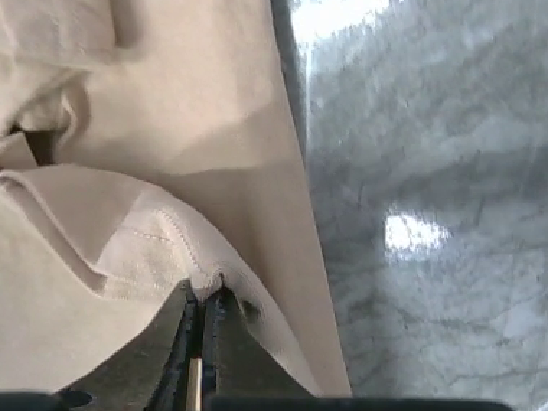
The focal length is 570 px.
<question>How far into the scene is point <390, 351>, counting from the camera in centimeters? Digits only.</question>
<answer>19.6</answer>
<question>is point <38, 225> closer than 26 cm to the camera</question>
<answer>yes</answer>
<question>I want to know how far point <307, 120> is from the camera. In centimeters, please. Digits only.</question>
<answer>17.9</answer>
<question>How much distance lies between point <176, 394> and point <390, 351>, point to point in centimeters? Digits only.</question>
<answer>13.4</answer>
